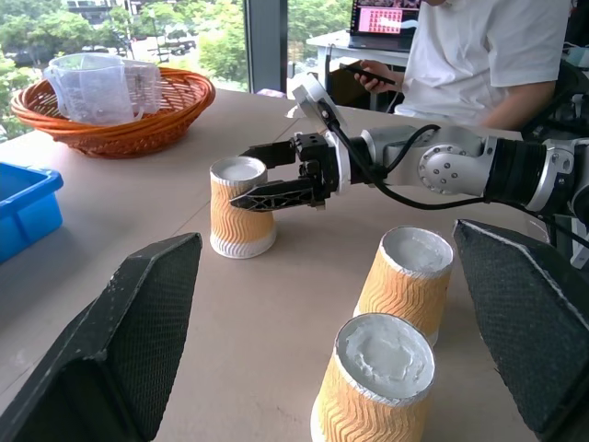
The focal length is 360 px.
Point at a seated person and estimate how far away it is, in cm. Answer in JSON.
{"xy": [479, 56], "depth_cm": 86.1}
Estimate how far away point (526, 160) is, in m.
0.32
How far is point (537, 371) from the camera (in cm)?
6.7
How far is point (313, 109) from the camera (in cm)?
33.9
